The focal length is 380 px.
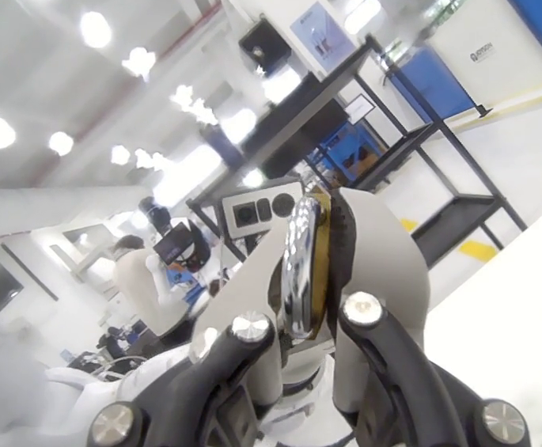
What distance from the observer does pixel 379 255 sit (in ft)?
0.326

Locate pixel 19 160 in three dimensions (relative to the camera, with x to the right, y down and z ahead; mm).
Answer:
(-3396, -859, 5467)

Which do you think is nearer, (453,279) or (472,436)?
(472,436)

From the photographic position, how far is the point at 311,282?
0.102 meters

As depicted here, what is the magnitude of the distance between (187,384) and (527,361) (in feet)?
1.426

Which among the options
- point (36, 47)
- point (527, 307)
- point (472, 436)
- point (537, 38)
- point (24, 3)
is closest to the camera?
point (472, 436)

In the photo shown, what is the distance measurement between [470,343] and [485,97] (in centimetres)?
403.5

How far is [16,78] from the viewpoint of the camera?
4505 mm

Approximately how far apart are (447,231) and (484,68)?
2827 mm

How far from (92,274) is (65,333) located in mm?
868

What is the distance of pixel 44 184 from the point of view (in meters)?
5.929

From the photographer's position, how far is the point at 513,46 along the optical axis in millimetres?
2867

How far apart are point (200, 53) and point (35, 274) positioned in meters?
3.889

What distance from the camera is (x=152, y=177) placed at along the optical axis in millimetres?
5876

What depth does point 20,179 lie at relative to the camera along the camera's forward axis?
5.715 m

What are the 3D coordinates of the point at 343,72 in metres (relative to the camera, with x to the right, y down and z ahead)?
(0.232, -0.491, 1.210)

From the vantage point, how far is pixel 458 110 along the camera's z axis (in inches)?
159.24

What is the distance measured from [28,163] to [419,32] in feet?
17.848

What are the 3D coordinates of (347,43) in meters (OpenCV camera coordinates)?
(0.846, -2.010, 4.136)

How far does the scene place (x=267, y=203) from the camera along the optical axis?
0.901 ft

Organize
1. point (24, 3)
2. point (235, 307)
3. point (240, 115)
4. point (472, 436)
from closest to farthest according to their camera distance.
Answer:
point (472, 436) < point (235, 307) < point (24, 3) < point (240, 115)

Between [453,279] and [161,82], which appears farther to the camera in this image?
[161,82]
